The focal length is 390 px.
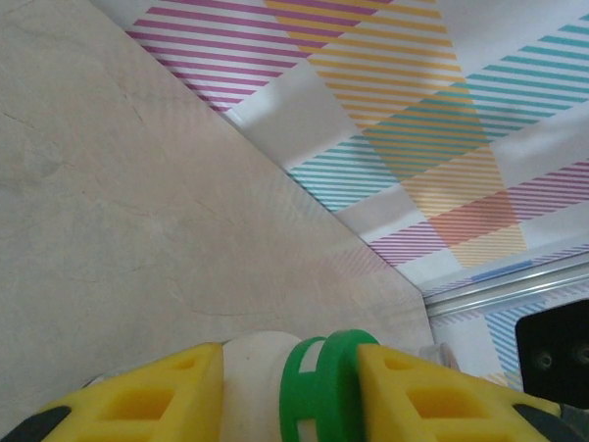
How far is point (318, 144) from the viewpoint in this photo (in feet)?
1.111

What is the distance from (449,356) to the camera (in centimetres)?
22.7

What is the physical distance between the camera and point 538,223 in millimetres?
489

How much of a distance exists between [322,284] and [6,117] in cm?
25.6

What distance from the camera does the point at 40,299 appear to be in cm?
13.9

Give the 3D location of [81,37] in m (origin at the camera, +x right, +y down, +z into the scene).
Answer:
(-0.114, -0.099, 0.202)

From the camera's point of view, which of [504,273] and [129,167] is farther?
[504,273]

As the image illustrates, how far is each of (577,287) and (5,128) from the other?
69.6 centimetres

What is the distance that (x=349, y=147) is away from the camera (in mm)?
346

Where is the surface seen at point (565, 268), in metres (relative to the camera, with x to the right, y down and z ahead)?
(0.402, 0.070, 0.574)

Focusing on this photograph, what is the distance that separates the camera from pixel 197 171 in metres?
0.247

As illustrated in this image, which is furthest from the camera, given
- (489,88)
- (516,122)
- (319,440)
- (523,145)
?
(523,145)

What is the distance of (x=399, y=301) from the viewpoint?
512mm

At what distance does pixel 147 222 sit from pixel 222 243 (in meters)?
0.057

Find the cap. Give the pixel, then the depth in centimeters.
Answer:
(333, 381), 8.3 centimeters

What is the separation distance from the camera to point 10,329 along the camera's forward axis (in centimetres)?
12.7

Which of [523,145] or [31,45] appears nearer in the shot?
[31,45]

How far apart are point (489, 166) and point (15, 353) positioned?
399 millimetres
